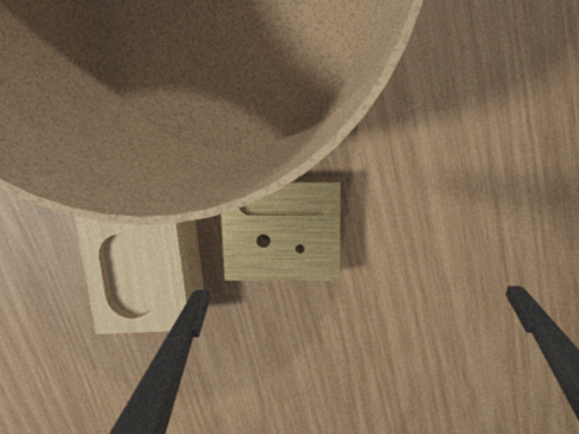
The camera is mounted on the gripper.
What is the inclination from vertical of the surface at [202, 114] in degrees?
90
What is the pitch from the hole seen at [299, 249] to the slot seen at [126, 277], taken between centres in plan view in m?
0.091
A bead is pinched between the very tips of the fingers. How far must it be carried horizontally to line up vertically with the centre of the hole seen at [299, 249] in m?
0.029
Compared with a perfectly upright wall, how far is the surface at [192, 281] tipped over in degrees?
0
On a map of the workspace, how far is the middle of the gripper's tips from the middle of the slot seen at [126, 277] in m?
0.119
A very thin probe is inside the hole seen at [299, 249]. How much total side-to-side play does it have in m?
0.005
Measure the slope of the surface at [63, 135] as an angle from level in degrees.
86
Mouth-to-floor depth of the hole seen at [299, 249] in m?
0.010
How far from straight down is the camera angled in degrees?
16
